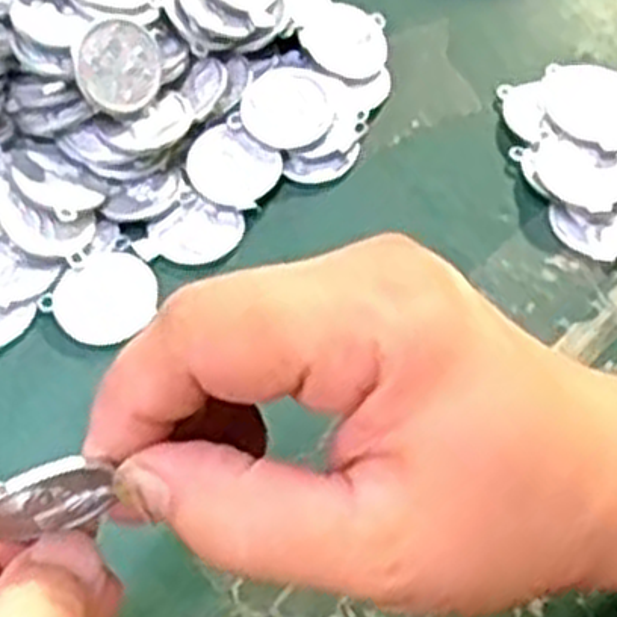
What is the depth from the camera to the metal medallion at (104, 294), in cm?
34.1
